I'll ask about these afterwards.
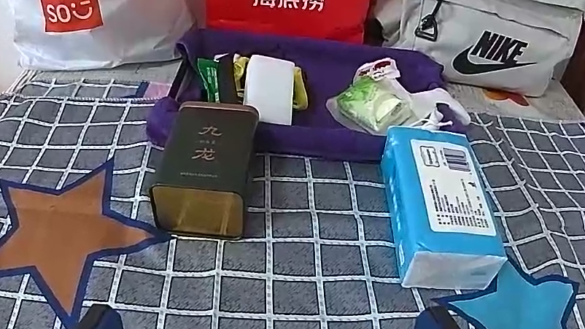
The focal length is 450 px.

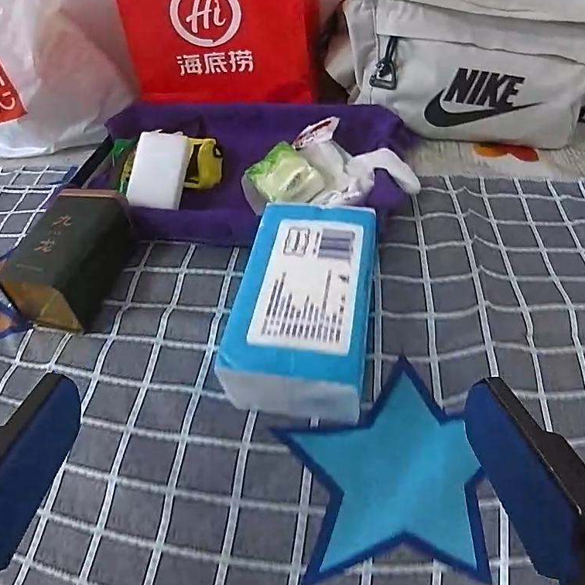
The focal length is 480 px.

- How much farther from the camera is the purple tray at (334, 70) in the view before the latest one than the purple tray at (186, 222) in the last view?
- 178 mm
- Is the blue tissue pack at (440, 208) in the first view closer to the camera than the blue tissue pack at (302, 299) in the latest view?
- no
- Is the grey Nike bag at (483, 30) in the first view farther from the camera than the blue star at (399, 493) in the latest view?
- yes
